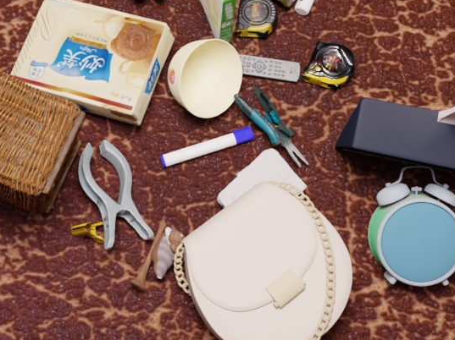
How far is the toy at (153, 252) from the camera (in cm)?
109.5
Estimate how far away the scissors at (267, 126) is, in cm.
116.5
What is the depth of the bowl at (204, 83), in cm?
116.6
